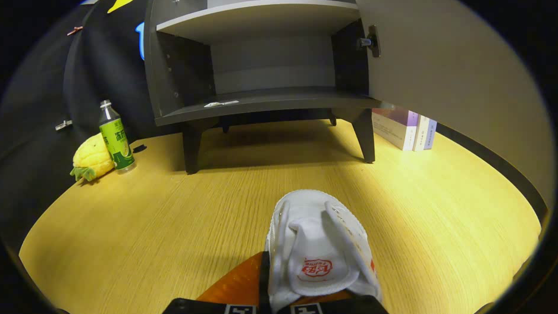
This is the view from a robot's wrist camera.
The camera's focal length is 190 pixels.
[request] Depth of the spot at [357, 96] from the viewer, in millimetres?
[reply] 281 millimetres
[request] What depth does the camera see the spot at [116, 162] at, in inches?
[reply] 14.3 inches
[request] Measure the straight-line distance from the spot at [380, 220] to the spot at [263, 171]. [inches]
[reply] 8.5 inches
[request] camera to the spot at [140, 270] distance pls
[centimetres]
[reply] 14.4 centimetres
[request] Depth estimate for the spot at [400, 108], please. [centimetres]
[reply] 36.4 centimetres
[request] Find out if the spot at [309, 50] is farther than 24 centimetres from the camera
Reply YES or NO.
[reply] YES
